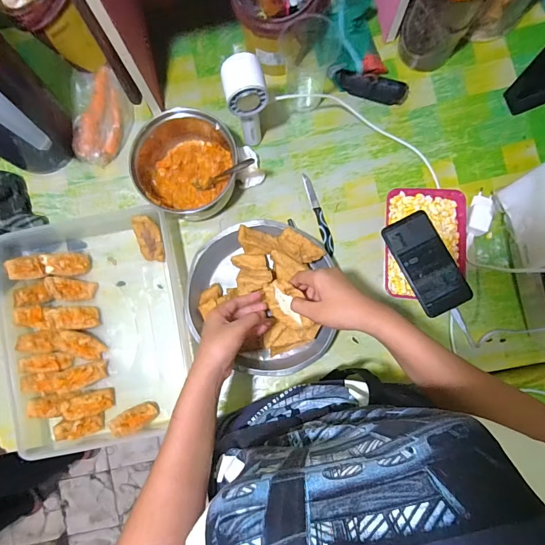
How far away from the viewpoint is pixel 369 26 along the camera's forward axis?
2.279 ft

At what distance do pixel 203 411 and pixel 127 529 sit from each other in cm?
13.0

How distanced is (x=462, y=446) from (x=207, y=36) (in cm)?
76.0

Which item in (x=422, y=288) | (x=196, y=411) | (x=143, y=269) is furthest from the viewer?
(x=143, y=269)

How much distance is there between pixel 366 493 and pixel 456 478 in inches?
1.99

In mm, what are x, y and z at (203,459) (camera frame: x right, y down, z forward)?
(-77, 208, 379)

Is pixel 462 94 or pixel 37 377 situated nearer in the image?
pixel 37 377

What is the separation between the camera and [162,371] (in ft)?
1.957

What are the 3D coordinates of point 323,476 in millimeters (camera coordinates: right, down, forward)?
(32, 131, 219)

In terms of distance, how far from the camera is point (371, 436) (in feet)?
0.849

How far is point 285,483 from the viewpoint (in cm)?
21.9

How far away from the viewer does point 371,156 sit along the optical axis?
0.659 meters

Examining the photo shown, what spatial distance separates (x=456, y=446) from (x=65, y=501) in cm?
156.4

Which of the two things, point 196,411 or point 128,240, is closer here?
point 196,411

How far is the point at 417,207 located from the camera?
584 mm

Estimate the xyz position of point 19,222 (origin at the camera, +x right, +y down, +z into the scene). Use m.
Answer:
(-0.440, -0.084, 0.625)

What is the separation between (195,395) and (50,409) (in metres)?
0.331

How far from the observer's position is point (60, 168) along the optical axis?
0.677m

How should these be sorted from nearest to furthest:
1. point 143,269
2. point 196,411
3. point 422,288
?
point 196,411, point 422,288, point 143,269

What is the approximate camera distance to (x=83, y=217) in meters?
0.651

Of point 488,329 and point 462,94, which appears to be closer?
point 488,329

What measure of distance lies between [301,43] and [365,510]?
68.6 cm

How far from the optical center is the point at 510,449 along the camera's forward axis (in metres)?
0.205
